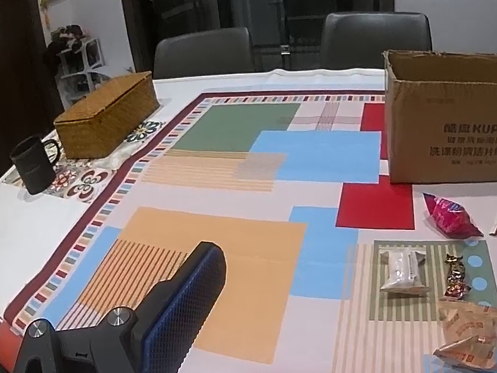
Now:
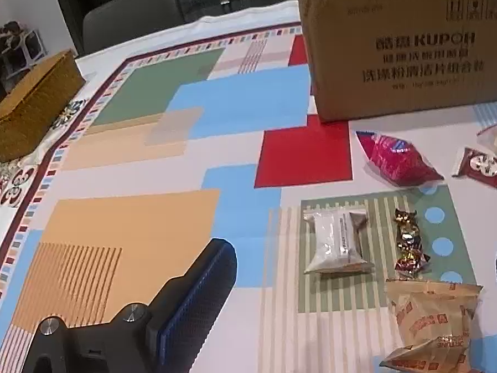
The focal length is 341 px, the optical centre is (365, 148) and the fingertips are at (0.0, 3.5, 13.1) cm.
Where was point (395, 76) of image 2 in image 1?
[455, 154]
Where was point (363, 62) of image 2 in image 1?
[432, 140]
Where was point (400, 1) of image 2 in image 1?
[467, 98]
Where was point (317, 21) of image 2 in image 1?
[403, 105]
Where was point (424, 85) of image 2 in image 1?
[475, 162]
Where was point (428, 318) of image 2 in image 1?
[469, 323]
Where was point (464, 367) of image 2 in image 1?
[491, 362]
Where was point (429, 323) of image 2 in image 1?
[470, 326]
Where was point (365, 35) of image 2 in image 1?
[437, 120]
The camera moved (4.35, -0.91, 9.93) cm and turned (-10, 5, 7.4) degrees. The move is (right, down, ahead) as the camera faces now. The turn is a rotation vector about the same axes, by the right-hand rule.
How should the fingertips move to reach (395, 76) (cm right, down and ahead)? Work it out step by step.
Match in image 1: (455, 154)
Lens distortion: small
Without the rotation = (455, 154) rotated by (10, -5, -7.4) degrees = (421, 85)
Parallax in x = 421 - 395 = 26 px
Pixels from centre = 421 - 365 = 56 px
Depth = (focal length × move right - pixels from centre × move ahead) / parallax = (341 × 4.35 - 56 × 9.93) / 26 = (1483.35 - 556.08) / 26 = 927.27 / 26 = 35.7 cm
Right of the camera = (x - centre x) × depth / focal length = (395 - 365) × 35.7 / 341 = 3.1 cm
Down from the camera = (y - centre y) × depth / focal length = (76 - 148) × 35.7 / 341 = -7.5 cm
Offset = (right, down, depth) - fingertips = (3.1, -7.5, 35.7) - (0.0, 3.5, 13.1) = (3.1, -11.0, 22.6) cm
Between the fingers? no
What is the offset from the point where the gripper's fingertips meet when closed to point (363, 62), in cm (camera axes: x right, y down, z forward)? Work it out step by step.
Match in image 1: (432, 140)
Lens distortion: small
Without the rotation = (432, 140) rotated by (10, -5, -7.4) degrees = (397, 73)
Parallax in x = 397 - 363 = 34 px
Pixels from centre = 397 - 365 = 32 px
Depth = (focal length × move right - pixels from centre × move ahead) / parallax = (341 × 4.35 - 32 × 9.93) / 34 = (1483.35 - 317.76) / 34 = 1165.59 / 34 = 34.3 cm
Right of the camera = (x - centre x) × depth / focal length = (363 - 365) × 34.3 / 341 = -0.2 cm
Down from the camera = (y - centre y) × depth / focal length = (62 - 148) × 34.3 / 341 = -8.7 cm
Offset = (right, down, depth) - fingertips = (-0.2, -8.7, 34.3) - (0.0, 3.5, 13.1) = (-0.2, -12.2, 21.2) cm
Between the fingers? no
